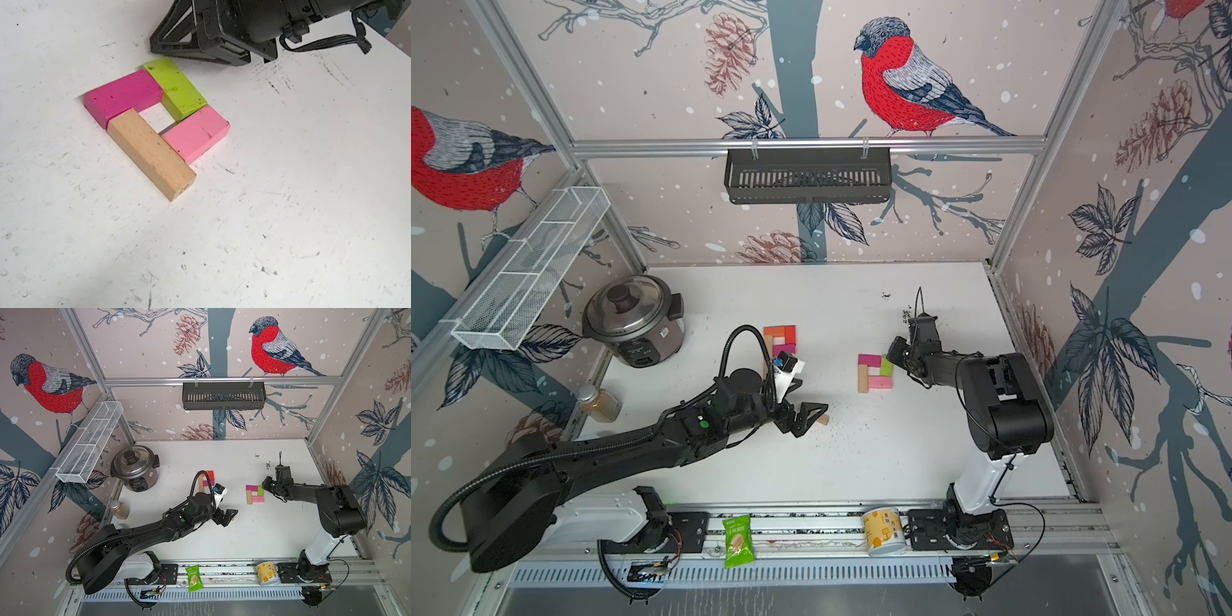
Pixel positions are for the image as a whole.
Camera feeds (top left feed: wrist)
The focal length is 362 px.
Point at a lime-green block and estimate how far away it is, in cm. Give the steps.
Pixel: (175, 89)
Opposite edges: (153, 60), (193, 113)
Size in the image = sqrt((193 - 153)^2 + (113 - 60)^2) = 66 px
Real size: about 6.2 cm
Distance = focal length * real size / size in the image = 362 * 6.2 / 66 = 34.0 cm
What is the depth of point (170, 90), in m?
0.318
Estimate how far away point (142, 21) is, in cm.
38.0
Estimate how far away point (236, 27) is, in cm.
28.2
